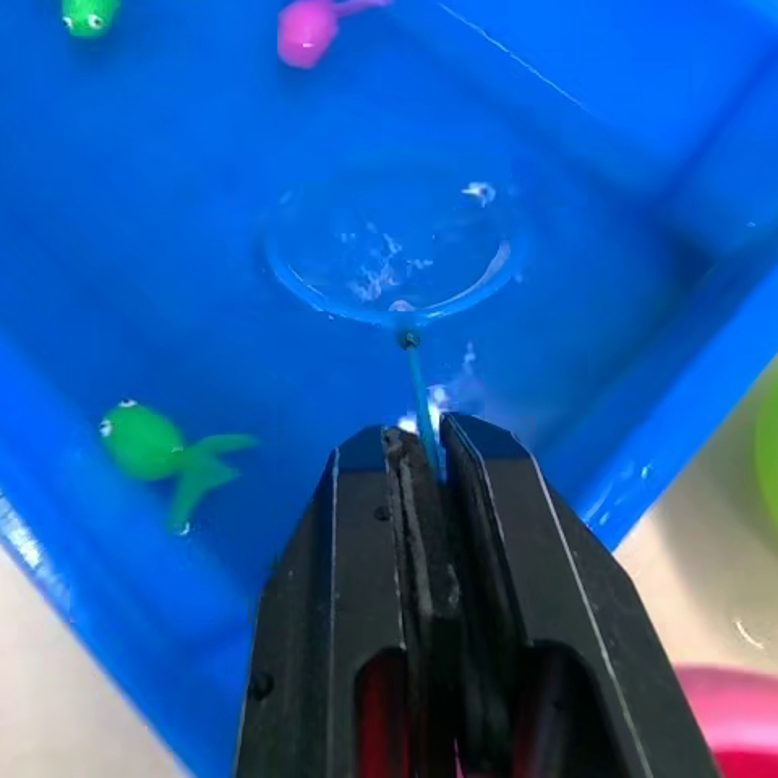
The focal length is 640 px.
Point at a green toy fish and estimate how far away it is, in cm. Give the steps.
Pixel: (145, 444)
Opposite edges: (122, 402), (216, 487)
Apparent size = √((216 − 122)² + (487 − 402)²) = 127 px
Actual size ≈ 3.3 cm
Depth = focal length × actual size ÷ apparent size = 640 × 3.3 ÷ 127 = 16.6 cm
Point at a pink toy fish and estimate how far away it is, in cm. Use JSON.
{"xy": [307, 31], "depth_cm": 20.2}
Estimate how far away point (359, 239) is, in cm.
18.5
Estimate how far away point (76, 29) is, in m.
0.21
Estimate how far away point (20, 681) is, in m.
0.16
